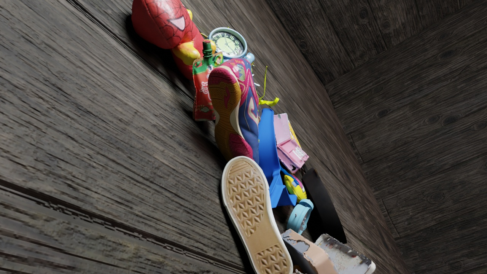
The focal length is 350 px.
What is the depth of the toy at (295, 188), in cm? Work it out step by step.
Edges: (284, 174), (299, 201)
Physical span parallel to the image plane ≈ 8.6 cm
Span in pixels = √((299 − 284)² + (201 − 174)²) = 31 px
Distance = focal length × physical span ÷ span in pixels = 350 × 8.6 ÷ 31 = 97.1 cm
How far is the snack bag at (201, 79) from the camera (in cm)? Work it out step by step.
Edges: (211, 40), (199, 121)
Physical span parallel to the image plane ≈ 15.6 cm
Span in pixels = √((211 − 199)² + (121 − 40)²) = 82 px
Distance = focal length × physical span ÷ span in pixels = 350 × 15.6 ÷ 82 = 66.6 cm
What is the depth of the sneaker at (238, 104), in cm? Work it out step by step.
Edges: (243, 58), (257, 162)
Physical span parallel to the image plane ≈ 20.5 cm
Span in pixels = √((257 − 243)² + (162 − 58)²) = 105 px
Distance = focal length × physical span ÷ span in pixels = 350 × 20.5 ÷ 105 = 68.3 cm
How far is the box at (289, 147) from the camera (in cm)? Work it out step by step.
Edges: (273, 115), (301, 168)
Physical span parallel to the image plane ≈ 18.0 cm
Span in pixels = √((301 − 273)² + (168 − 115)²) = 60 px
Distance = focal length × physical span ÷ span in pixels = 350 × 18.0 ÷ 60 = 105.0 cm
